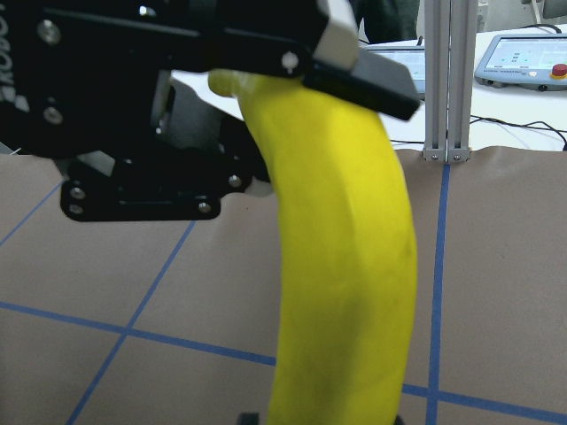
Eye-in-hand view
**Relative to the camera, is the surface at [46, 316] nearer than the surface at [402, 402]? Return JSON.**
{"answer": false}

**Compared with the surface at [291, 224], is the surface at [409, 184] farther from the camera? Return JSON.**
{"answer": true}

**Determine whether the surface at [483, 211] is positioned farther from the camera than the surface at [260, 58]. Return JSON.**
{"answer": true}

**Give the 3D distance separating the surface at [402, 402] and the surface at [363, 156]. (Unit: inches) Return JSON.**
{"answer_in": 14.7}

